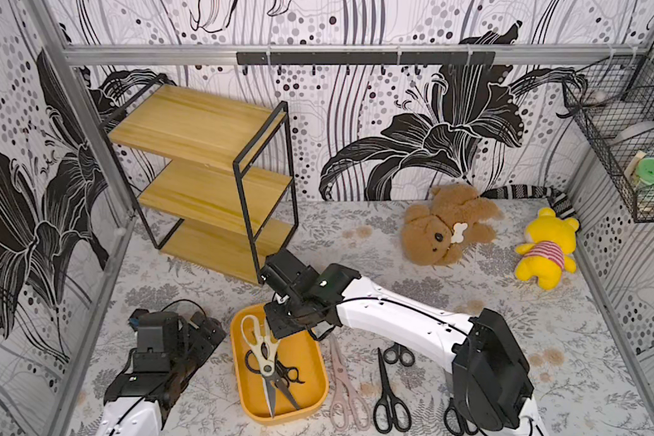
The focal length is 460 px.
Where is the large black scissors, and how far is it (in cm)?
(390, 412), 87.7 cm
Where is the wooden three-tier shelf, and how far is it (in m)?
(204, 179), 1.044 m
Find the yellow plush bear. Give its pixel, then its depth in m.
(549, 248), 1.028 m
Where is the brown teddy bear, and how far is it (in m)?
(436, 235), 1.032 m
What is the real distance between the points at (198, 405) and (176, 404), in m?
0.293
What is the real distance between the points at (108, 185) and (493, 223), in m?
0.996
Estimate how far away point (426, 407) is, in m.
0.887
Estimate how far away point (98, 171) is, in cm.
112.8
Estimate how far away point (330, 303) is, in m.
0.636
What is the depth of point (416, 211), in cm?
109.8
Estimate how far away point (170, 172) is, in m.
1.074
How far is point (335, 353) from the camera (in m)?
0.960
